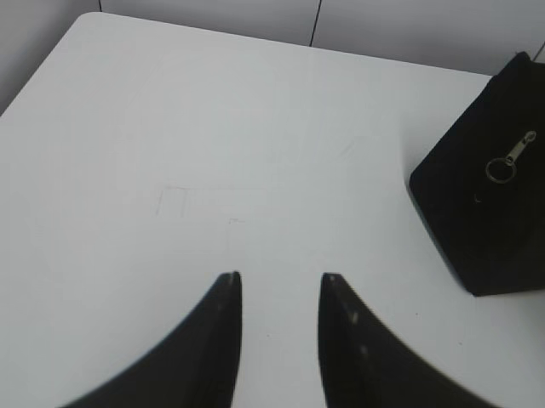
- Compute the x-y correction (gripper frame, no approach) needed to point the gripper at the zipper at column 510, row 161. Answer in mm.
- right by 195 mm / down by 27 mm
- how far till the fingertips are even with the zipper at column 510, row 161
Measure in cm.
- roughly 24.2 cm
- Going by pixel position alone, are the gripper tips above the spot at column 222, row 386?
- yes
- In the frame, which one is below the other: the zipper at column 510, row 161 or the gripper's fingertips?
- the gripper's fingertips
